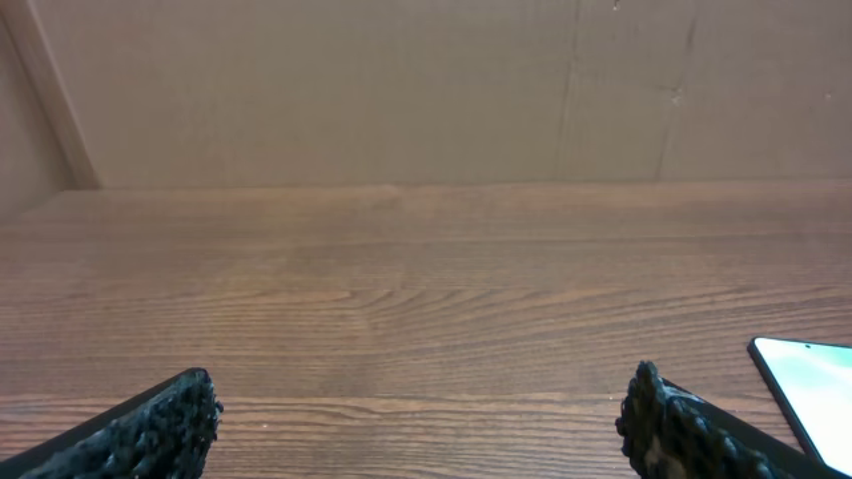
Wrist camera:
The gripper tips — how far from the phone? Reply in plain English.
Measured at the fingertips, my distance to the phone is 340 millimeters.
